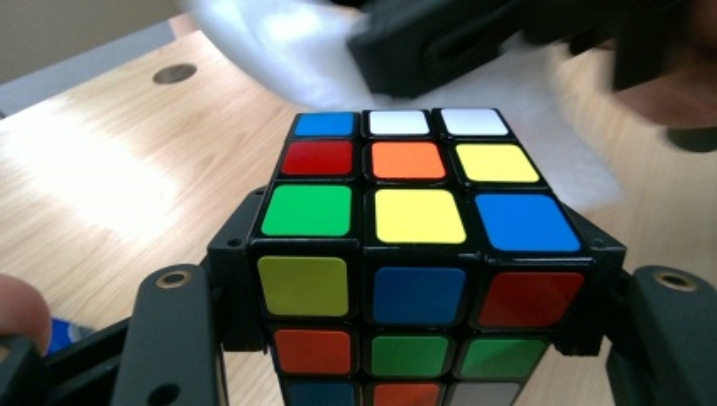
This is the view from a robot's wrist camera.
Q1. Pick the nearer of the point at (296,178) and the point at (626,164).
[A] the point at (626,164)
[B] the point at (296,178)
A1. B

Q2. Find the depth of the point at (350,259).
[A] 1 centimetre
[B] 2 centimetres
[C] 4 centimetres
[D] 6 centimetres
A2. D

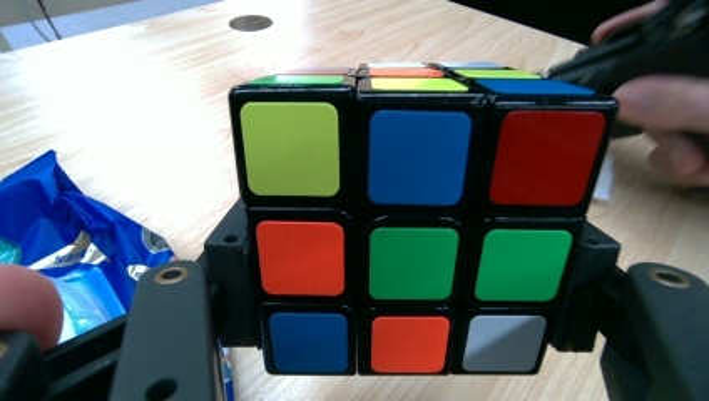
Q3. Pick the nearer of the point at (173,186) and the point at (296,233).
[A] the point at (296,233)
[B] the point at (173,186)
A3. A

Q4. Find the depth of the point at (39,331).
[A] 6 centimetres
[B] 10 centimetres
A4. A

